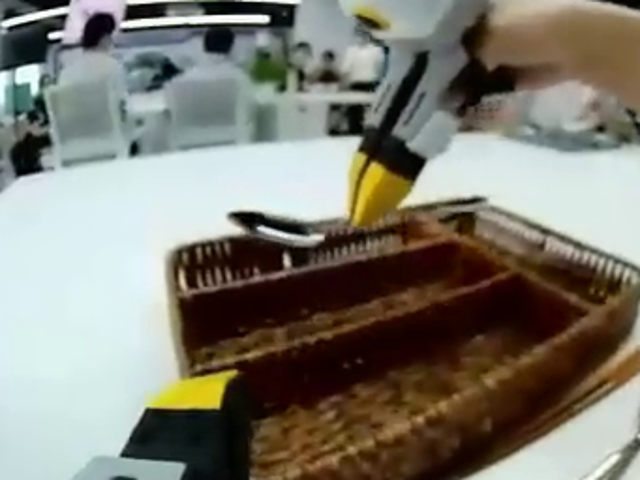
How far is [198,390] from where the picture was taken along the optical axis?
10.1cm

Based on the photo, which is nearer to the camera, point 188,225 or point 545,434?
point 545,434

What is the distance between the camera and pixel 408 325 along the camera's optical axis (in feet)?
0.832

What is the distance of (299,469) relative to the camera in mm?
141

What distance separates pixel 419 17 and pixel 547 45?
7.9 cm

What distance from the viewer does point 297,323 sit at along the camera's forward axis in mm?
308

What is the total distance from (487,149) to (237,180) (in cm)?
70.0

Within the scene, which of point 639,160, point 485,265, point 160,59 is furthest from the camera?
point 160,59

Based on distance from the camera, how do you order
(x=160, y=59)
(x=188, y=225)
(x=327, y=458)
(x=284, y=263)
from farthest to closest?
(x=160, y=59) → (x=188, y=225) → (x=284, y=263) → (x=327, y=458)

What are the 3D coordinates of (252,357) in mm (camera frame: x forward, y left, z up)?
(215, 40, -65)

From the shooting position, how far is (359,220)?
0.842ft

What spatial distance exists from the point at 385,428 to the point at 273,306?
5.12 inches

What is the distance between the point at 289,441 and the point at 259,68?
3.132m

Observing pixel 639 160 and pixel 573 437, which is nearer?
pixel 573 437

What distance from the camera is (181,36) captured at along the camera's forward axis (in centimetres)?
381.1

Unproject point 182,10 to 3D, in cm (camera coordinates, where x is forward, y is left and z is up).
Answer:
(372.8, 171.4, 243.2)

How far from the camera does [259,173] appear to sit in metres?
0.773

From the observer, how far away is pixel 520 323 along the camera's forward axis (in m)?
0.283

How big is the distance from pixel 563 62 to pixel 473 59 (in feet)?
0.204

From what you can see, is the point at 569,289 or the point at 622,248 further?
the point at 622,248

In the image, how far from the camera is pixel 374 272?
1.091ft

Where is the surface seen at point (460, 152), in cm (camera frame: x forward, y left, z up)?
(96.6, -36.2, 22.8)

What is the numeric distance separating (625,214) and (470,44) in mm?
541
